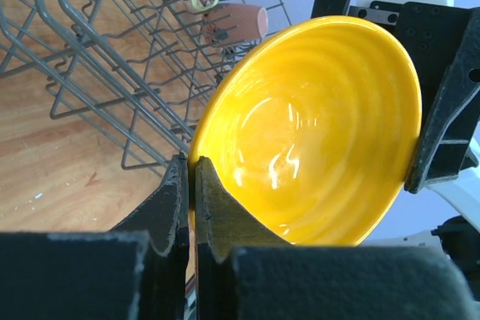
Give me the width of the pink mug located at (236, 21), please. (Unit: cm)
I'd put it at 6.8 centimetres.

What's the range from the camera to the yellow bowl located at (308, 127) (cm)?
About 19.1 centimetres from the camera.

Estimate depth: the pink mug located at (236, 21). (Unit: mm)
Approximately 632 millimetres.

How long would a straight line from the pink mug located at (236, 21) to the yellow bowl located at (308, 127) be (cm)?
Around 47.4 centimetres, point to point.

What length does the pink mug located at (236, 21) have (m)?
It's about 0.116 metres long.

